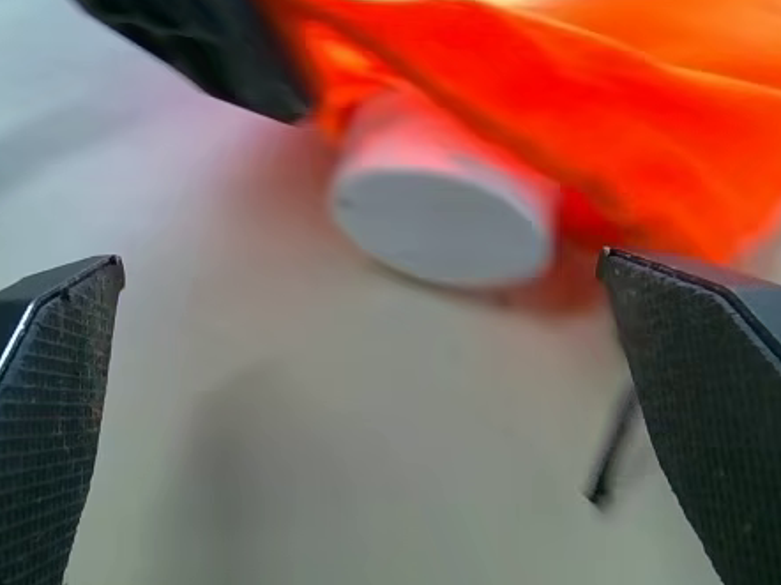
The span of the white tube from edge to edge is 4.0cm.
